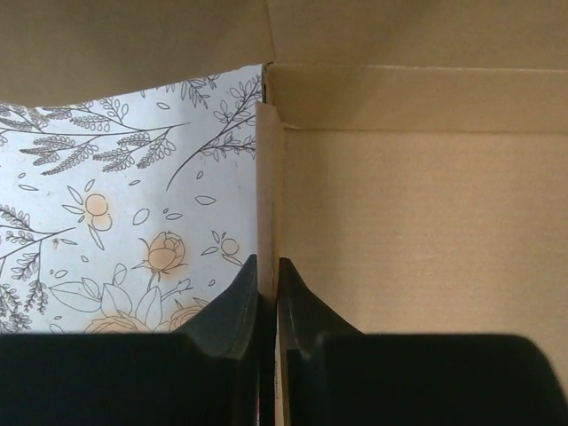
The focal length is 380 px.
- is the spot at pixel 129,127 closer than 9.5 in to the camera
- Yep
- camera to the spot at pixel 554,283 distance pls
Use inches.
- From the viewpoint of this photo, the spot at pixel 554,283 is 6.3 in away.
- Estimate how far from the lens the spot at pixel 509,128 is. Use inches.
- From where the picture was taken, the spot at pixel 509,128 is about 6.1 in away.
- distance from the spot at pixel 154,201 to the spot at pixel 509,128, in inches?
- Straight-line distance, the spot at pixel 154,201 to the spot at pixel 509,128: 6.0 in.
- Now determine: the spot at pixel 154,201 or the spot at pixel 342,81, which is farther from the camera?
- As for the spot at pixel 154,201 and the spot at pixel 342,81, the farther away is the spot at pixel 154,201.
